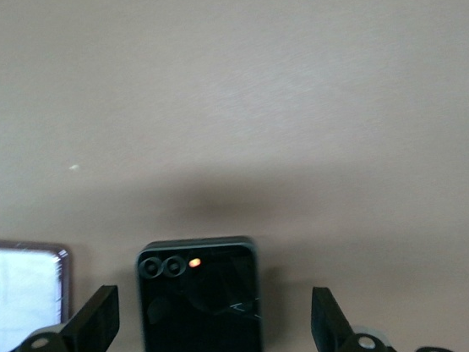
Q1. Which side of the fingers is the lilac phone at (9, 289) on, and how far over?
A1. 124 millimetres left

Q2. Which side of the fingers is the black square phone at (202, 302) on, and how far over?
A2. 10 millimetres left

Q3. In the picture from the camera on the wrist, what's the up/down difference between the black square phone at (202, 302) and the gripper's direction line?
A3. 17 millimetres down

